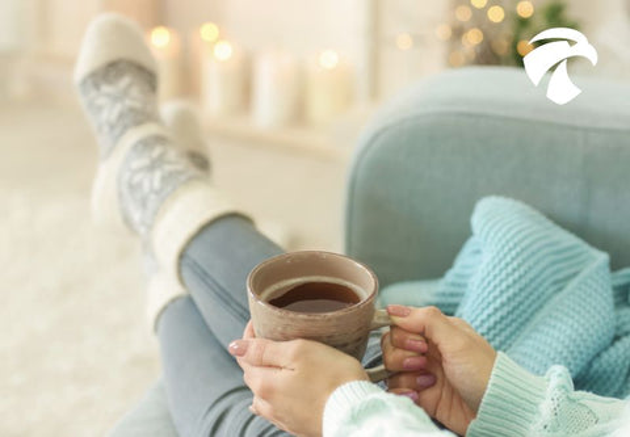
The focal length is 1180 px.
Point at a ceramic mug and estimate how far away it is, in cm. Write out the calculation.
Position in the image: (316, 323)
Edges: (248, 277), (389, 324)
Apparent span = √((389 - 248)² + (324 - 277)²) = 149 px
Real span ≈ 10.5 cm
Depth = focal length × real span / apparent span = 1180 × 10.5 / 149 = 83.2 cm
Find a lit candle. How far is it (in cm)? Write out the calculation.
Position in the image: (223, 80)
Edges: (222, 116), (226, 41)
Apparent span = √((226 - 222)² + (116 - 41)²) = 75 px
Real span ≈ 12.9 cm
Depth = focal length × real span / apparent span = 1180 × 12.9 / 75 = 203.0 cm
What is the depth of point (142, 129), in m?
1.232
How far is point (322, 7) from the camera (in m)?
1.994
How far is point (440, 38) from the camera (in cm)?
180.2
